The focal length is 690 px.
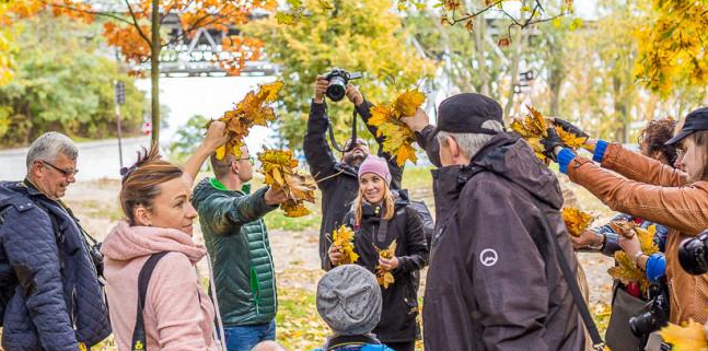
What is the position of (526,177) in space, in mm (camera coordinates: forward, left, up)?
(2502, -625, -8)

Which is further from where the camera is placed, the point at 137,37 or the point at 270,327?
the point at 137,37

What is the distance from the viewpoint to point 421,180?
73.4 ft

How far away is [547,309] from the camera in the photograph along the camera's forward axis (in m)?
2.38

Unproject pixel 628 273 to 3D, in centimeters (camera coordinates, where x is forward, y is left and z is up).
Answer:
(381, -151, -54)

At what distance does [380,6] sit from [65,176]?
51.2 feet

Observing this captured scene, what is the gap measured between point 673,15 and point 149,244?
4.06m

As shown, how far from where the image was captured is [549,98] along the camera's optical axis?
110 ft

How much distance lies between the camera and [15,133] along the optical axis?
31.2m

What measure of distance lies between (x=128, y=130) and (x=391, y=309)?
3293 centimetres

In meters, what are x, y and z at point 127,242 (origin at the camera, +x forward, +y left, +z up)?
(2.52, 0.83, -0.25)

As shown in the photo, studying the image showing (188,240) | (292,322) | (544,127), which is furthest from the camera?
(292,322)

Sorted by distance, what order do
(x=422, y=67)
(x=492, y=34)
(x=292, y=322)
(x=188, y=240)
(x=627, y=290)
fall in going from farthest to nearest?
(x=492, y=34)
(x=422, y=67)
(x=292, y=322)
(x=627, y=290)
(x=188, y=240)

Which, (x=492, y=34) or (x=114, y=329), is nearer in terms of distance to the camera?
(x=114, y=329)

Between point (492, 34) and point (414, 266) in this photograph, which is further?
point (492, 34)

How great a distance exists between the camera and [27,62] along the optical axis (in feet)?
98.0

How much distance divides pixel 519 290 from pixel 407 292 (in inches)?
90.3

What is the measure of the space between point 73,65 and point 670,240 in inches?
1254

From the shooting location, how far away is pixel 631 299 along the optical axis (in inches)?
160

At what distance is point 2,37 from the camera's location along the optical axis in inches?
480

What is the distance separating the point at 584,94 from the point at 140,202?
31.8m

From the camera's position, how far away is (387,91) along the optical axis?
18011mm

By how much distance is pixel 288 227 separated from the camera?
15.8 m
